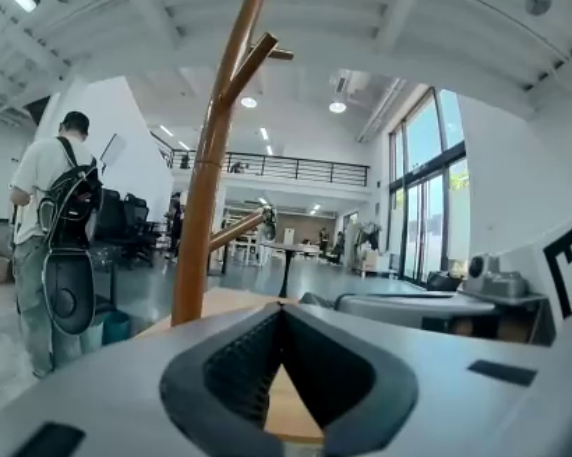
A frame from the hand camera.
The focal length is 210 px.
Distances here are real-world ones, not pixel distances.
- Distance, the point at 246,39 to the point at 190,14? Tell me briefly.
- Close to 199.8 cm.
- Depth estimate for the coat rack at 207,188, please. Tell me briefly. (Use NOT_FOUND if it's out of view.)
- 20.7 cm.
